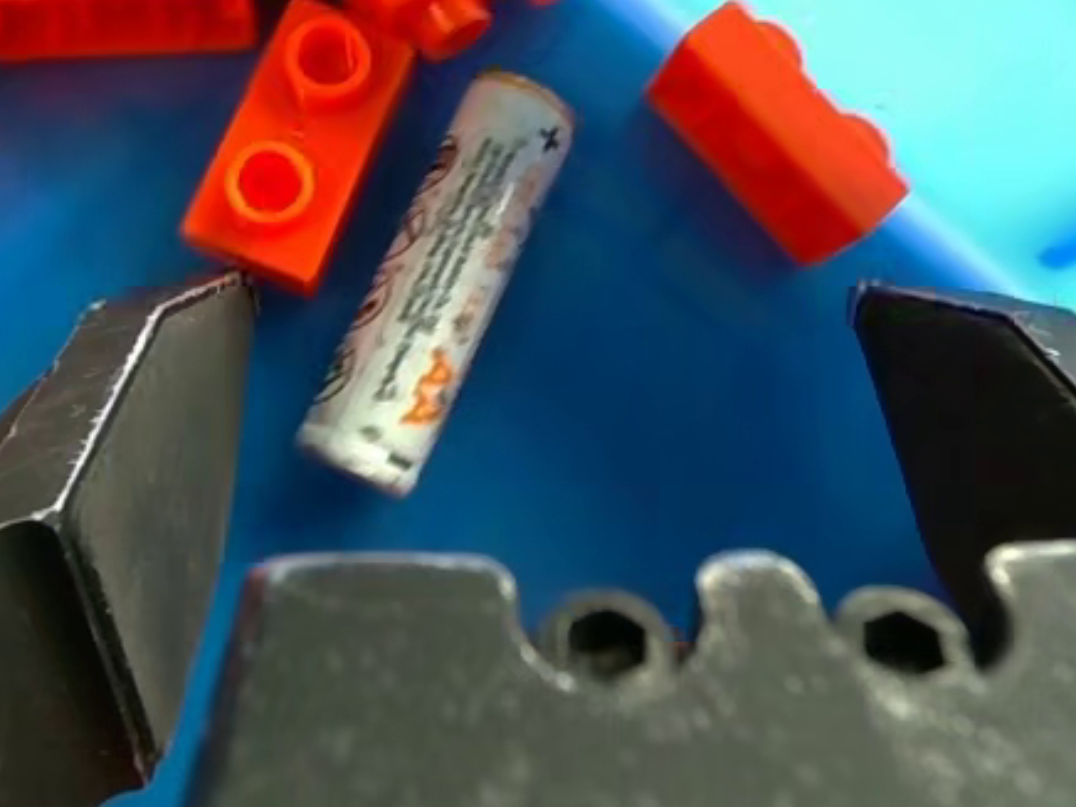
(1) What's the overall length of the battery near x=438, y=282? Answer in a sentence.
Solution: Measured along its longest side, the battery near x=438, y=282 is about 5.1 cm.
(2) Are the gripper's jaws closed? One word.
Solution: No
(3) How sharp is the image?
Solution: Somewhat soft and blurry
(4) Quick check: width of the battery near x=438, y=282? Tell me briefly.
Solution: For the battery near x=438, y=282, the width is 1.4 cm.
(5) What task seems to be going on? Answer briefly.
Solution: Picking up or sorting small objects
